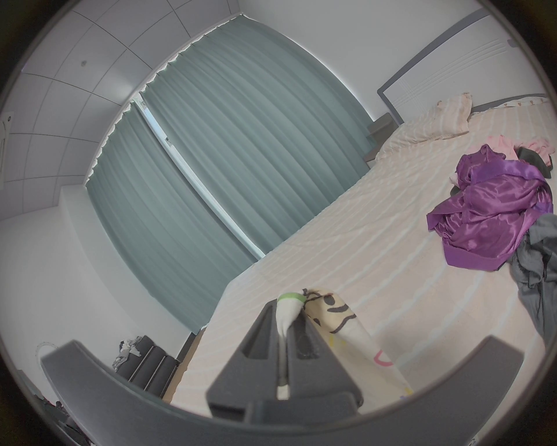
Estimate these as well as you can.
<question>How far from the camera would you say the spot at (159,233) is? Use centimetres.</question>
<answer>136.9 centimetres</answer>
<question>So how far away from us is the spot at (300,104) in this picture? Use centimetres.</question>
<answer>116.7 centimetres</answer>
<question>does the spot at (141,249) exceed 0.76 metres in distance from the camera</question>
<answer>yep</answer>
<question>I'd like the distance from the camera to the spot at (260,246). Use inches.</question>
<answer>55.6 inches</answer>
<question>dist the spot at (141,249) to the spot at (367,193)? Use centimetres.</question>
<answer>225.5 centimetres</answer>
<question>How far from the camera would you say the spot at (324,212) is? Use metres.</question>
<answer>0.945 metres</answer>
